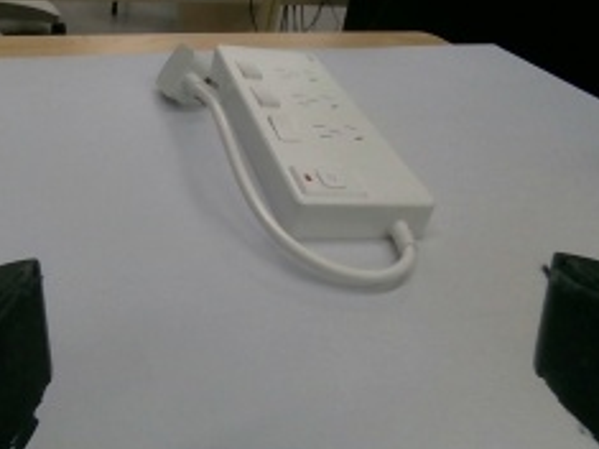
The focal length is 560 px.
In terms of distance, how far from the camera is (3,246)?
0.799 ft

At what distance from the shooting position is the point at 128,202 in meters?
0.294

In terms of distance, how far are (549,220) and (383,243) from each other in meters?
0.140

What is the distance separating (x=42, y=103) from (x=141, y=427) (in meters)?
0.254

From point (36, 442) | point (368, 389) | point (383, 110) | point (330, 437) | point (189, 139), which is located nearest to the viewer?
point (36, 442)

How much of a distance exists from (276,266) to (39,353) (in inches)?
7.91

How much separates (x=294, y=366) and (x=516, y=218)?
0.718 ft

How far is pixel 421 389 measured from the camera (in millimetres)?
241

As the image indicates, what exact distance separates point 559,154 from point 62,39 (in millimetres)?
449

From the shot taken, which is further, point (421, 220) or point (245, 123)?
point (245, 123)

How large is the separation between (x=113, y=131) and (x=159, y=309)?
0.160m

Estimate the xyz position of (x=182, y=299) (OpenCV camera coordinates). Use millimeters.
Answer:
(-54, 34, 246)

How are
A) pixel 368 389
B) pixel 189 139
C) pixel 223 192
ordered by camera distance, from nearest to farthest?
1. pixel 368 389
2. pixel 223 192
3. pixel 189 139

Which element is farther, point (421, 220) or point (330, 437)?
point (421, 220)

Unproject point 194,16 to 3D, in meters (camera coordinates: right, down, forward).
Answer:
(-0.408, -0.801, 2.134)

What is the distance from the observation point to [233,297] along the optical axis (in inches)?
10.06

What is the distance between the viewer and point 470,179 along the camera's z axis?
0.414m

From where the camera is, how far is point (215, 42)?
576mm

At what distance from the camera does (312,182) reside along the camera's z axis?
0.302 metres

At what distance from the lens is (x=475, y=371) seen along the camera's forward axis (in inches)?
10.15

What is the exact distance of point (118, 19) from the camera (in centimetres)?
232.1

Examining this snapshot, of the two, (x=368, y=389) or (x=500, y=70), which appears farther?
(x=500, y=70)

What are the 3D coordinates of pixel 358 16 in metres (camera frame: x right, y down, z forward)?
(0.172, -0.633, 1.747)
